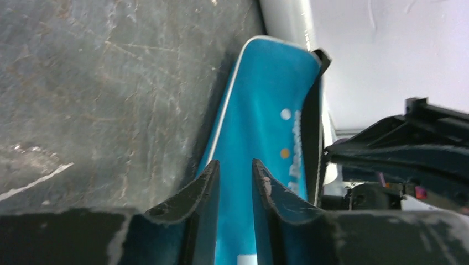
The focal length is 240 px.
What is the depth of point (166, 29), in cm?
18.5
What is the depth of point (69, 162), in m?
0.124
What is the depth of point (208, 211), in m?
0.093
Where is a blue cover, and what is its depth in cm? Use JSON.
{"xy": [256, 129], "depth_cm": 21.4}
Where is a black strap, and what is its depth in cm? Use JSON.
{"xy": [309, 123], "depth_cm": 23.5}
